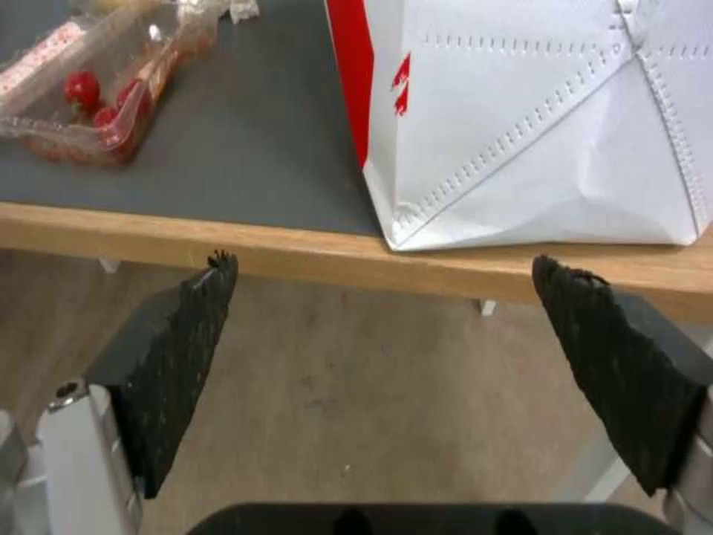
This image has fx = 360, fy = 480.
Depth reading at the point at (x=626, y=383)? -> about 85 millimetres
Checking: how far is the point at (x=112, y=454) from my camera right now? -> about 66 millimetres
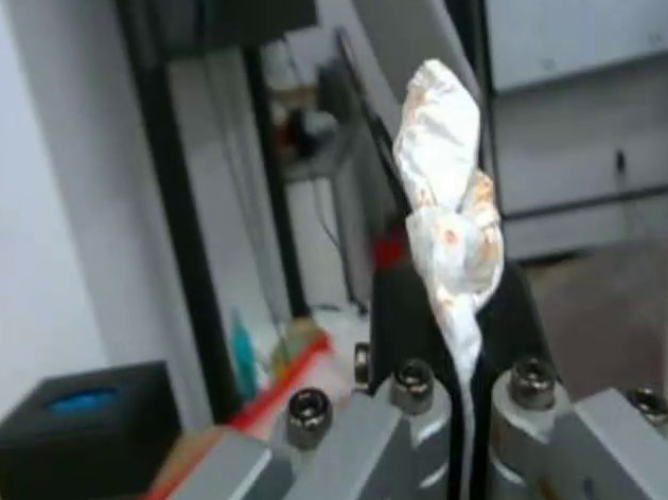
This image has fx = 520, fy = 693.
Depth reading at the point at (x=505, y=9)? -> about 2481 millimetres
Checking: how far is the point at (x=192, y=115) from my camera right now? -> about 1059 millimetres
